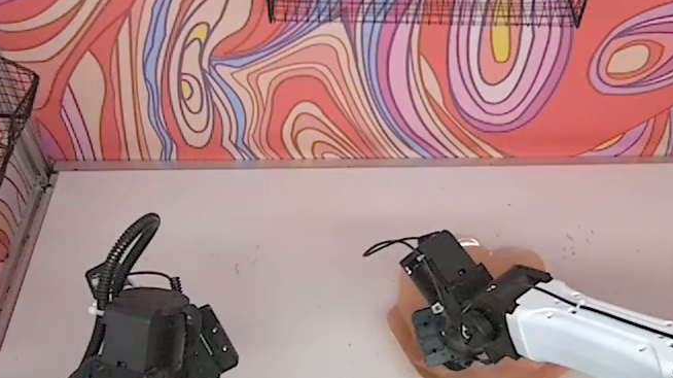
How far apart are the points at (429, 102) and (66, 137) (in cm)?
59.2
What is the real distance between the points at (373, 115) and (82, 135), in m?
0.47
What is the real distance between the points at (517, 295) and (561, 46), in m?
0.58
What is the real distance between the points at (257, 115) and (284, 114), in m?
0.04
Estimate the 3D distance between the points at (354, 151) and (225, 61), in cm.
26.3
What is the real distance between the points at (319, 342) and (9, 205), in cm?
54.8
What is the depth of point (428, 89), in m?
1.18
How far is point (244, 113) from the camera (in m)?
1.20
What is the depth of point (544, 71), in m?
1.16
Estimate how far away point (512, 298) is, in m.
0.68
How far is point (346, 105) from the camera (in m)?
1.20
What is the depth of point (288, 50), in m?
1.12
